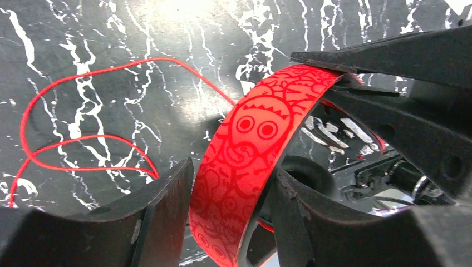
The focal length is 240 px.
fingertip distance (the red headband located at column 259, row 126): 4.3 centimeters.
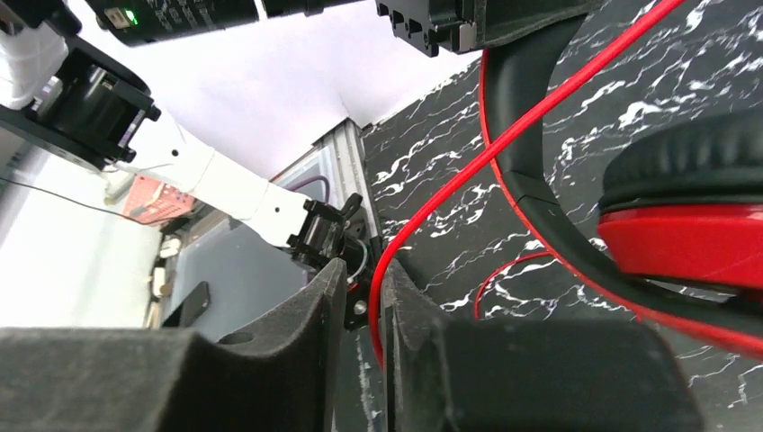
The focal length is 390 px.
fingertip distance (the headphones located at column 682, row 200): 10.1 centimeters.
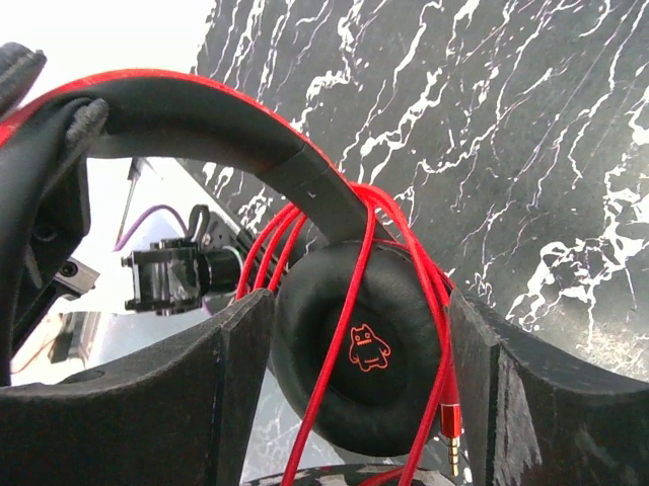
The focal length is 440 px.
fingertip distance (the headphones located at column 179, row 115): 7.9 centimeters.
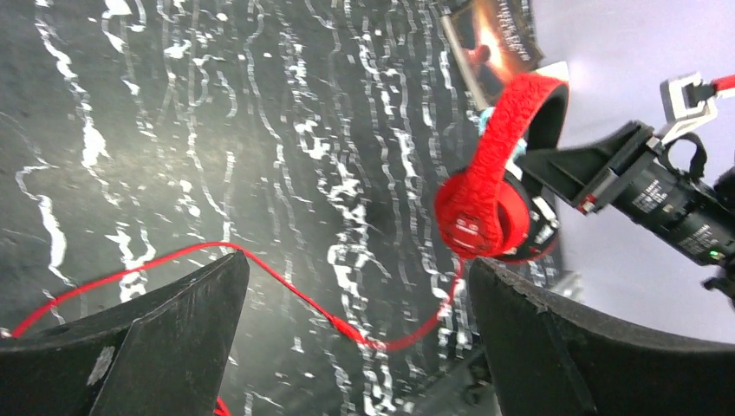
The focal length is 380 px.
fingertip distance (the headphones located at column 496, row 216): 19.8 centimeters.
